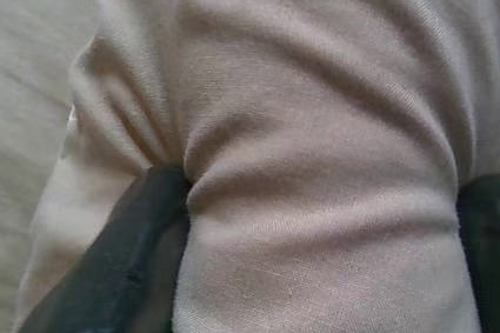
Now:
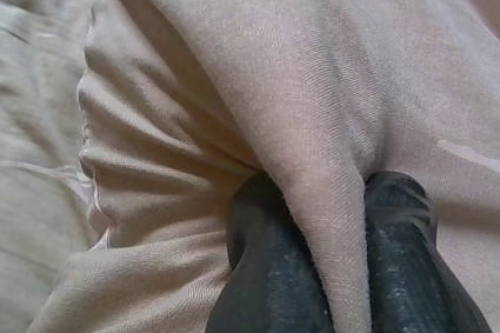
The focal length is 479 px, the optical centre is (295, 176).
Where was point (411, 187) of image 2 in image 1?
on the gripper
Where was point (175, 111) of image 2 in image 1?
moved
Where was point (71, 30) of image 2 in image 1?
out of view
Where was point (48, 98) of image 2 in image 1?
out of view
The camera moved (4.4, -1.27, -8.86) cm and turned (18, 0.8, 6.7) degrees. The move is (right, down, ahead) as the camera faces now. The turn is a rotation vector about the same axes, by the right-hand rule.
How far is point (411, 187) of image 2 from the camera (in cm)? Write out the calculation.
In image 1: it moves with the camera, so can't triangulate
Depth by eye ≈ 7.9 cm
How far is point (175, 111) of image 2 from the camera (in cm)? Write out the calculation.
In image 1: it moved, so can't triangulate
Depth by eye ≈ 10.9 cm
